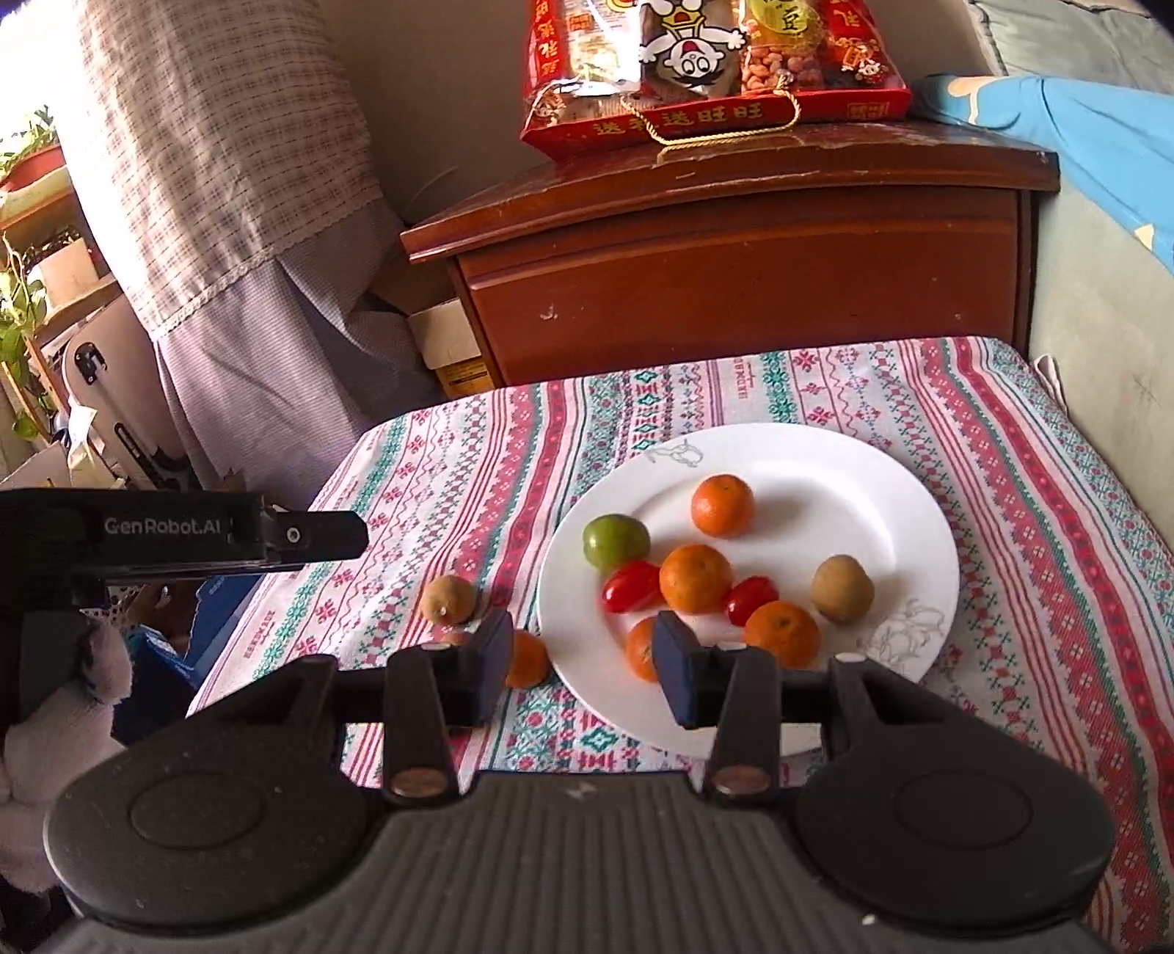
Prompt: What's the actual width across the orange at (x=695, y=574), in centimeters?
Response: 3.3 centimeters

